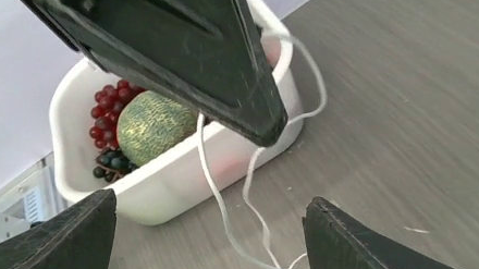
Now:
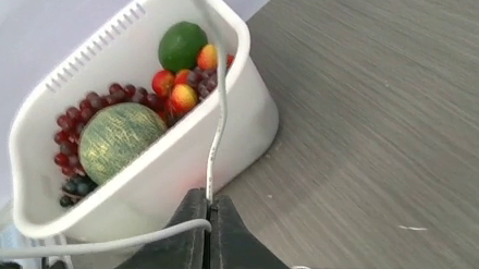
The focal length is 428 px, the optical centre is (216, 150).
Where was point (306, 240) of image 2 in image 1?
hidden
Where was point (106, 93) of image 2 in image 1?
hidden
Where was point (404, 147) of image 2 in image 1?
[415, 158]
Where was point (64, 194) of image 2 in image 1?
[98, 165]
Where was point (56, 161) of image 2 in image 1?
[91, 134]
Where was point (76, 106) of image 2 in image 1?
[114, 85]
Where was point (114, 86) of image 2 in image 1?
hidden
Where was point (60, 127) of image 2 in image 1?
[97, 103]
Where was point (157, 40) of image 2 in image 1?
hidden
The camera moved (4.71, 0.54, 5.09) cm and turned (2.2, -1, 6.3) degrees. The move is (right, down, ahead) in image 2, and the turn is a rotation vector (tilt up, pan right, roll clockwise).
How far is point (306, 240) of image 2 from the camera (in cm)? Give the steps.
Match in image 1: hidden, so can't triangulate
Depth by eye ≈ 44.8 cm
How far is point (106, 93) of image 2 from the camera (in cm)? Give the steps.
Match in image 1: hidden, so can't triangulate
Depth by eye ≈ 64.4 cm
